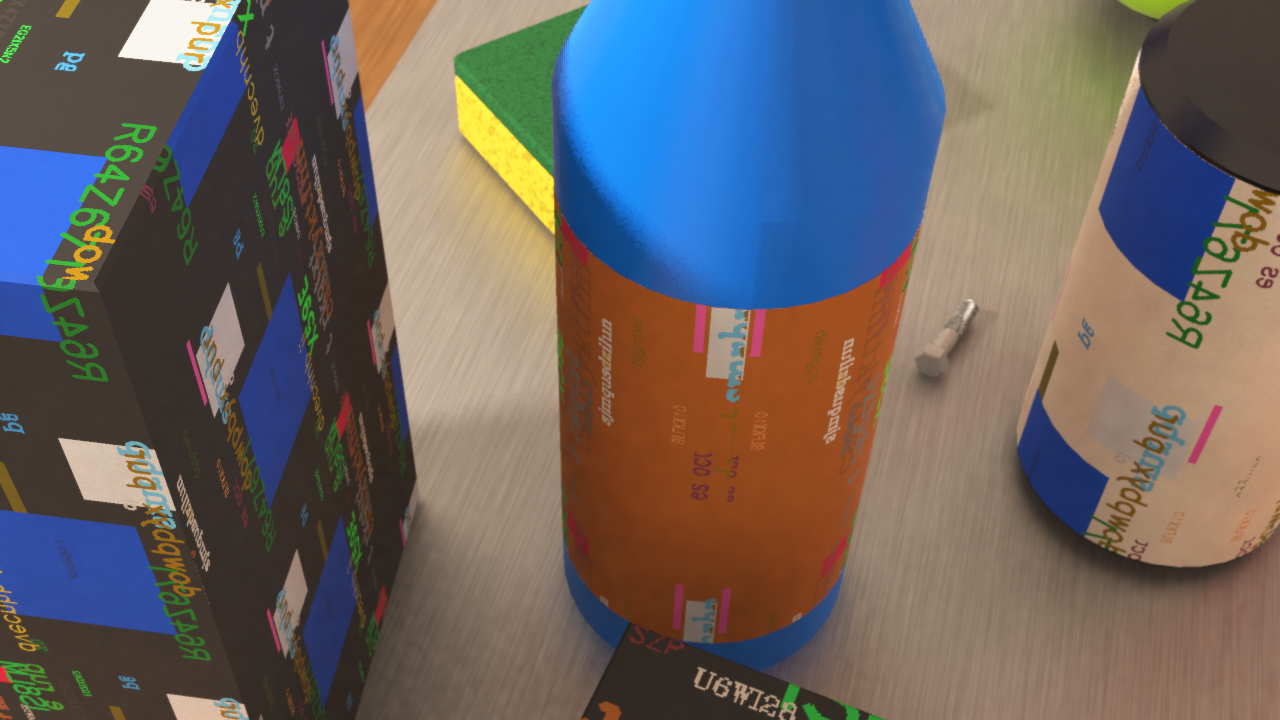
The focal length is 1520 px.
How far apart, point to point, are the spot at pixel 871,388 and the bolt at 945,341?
Measured in 3D, the distance from the spot at pixel 871,388 to the bolt at 945,341 is 121 millimetres.
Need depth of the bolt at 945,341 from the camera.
Measured from the camera, the bolt at 945,341 is 395 millimetres away.
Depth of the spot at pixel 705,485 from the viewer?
The spot at pixel 705,485 has a depth from the camera of 282 millimetres.
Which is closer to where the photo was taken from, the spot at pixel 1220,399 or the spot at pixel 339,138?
Depth-wise, of the spot at pixel 1220,399 and the spot at pixel 339,138, the nearer is the spot at pixel 339,138.
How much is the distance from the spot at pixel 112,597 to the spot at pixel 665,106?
From the spot at pixel 112,597 to the spot at pixel 665,106 it is 110 millimetres.
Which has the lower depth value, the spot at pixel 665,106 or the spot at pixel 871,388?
The nearer to the camera, of the spot at pixel 665,106 and the spot at pixel 871,388, is the spot at pixel 665,106.
